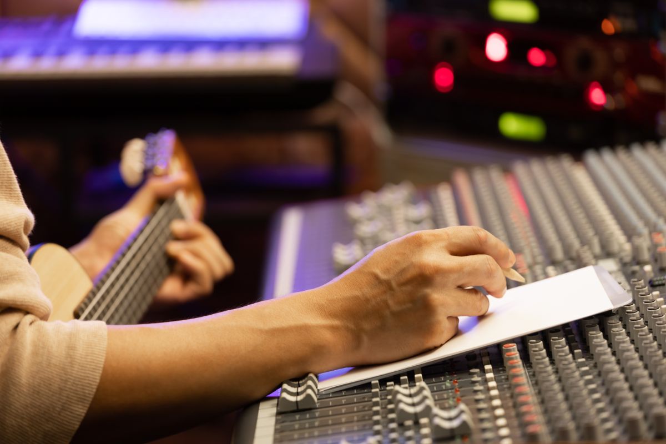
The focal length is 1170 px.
<question>At what distance from the camera does the paper on console at x=508, y=321 appear, in cm? A rough figure will do.</question>
<answer>94 cm.</answer>
<question>Tell me how much more distant the spot at x=130, y=256 is than the spot at x=337, y=317. (in cm) A rough figure will do.</question>
<answer>21 cm.</answer>
<question>Could you estimate how far the spot at x=445, y=362 is from the camera, in cm? A rough figure will do.</question>
<answer>92 cm.</answer>
<question>In the actual world, the spot at x=337, y=317 is how far from the paper on console at x=508, y=321, in cm? A rough figure will do.</question>
<answer>14 cm.</answer>
<question>How far into the scene is the spot at x=406, y=359, counting from the camera, in cm? A rough figure will do.</question>
<answer>93 cm.</answer>
